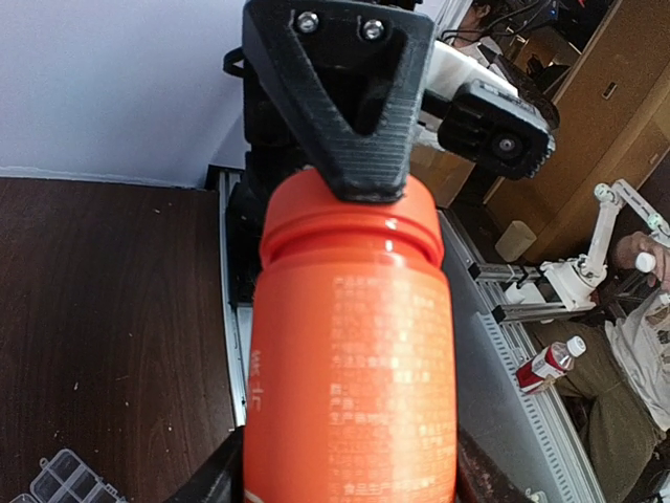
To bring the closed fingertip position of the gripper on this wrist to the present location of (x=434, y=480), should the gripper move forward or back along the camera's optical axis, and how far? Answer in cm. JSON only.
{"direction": "back", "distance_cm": 3.2}

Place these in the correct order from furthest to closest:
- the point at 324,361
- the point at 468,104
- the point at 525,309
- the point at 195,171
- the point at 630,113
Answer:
the point at 630,113
the point at 525,309
the point at 195,171
the point at 468,104
the point at 324,361

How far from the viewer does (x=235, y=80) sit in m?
0.52

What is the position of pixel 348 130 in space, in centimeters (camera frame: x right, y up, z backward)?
(0.1, 3.0, -7.7)

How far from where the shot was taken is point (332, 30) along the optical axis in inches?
3.70

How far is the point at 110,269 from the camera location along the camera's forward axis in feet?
1.33

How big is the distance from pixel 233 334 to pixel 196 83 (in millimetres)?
408

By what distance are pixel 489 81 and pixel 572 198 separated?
2.52 metres

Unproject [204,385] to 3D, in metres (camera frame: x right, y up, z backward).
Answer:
(-0.159, -0.140, -0.365)

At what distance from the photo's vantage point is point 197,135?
0.57 meters

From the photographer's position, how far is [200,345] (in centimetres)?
39.7

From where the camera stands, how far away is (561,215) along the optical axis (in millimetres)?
2174

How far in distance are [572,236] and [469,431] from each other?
236.5 centimetres

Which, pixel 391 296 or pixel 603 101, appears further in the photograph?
pixel 603 101

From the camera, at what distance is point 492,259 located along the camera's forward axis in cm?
227.8

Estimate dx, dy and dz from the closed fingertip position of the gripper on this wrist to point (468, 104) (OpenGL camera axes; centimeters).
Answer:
(5.3, 12.2, -4.4)

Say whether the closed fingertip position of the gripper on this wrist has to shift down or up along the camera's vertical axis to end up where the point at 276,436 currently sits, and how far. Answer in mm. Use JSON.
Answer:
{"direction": "up", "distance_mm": 19}

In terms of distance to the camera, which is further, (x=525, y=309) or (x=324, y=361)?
(x=525, y=309)

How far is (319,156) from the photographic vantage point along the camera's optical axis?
2.99 inches

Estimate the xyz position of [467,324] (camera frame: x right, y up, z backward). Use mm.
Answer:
(223, -112, -606)

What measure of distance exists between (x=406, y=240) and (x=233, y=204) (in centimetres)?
39.0

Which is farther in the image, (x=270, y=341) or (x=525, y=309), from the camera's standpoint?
(x=525, y=309)

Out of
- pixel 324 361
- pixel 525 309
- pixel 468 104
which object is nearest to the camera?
pixel 324 361

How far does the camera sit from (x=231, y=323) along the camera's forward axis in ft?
1.43

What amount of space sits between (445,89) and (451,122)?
1.6 cm

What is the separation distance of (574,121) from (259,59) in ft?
9.16

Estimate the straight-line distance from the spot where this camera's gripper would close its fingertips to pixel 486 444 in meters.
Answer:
0.46
